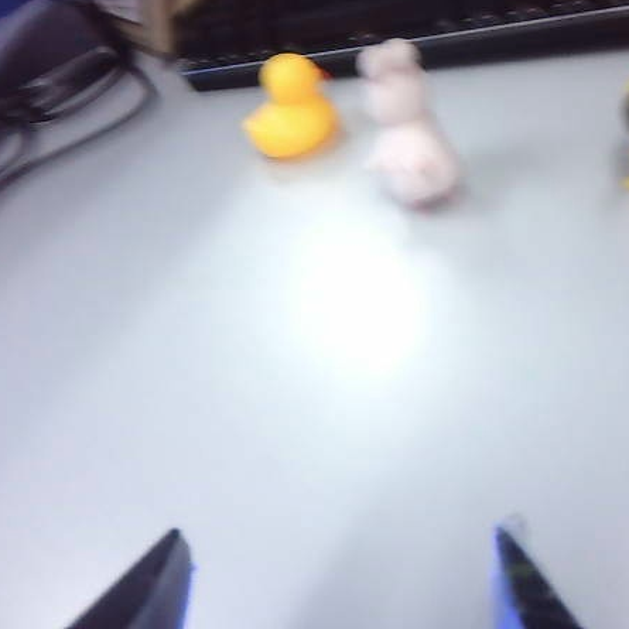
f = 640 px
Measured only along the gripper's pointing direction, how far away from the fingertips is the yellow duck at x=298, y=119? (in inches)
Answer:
10.7 inches
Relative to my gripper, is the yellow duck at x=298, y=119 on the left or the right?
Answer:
left
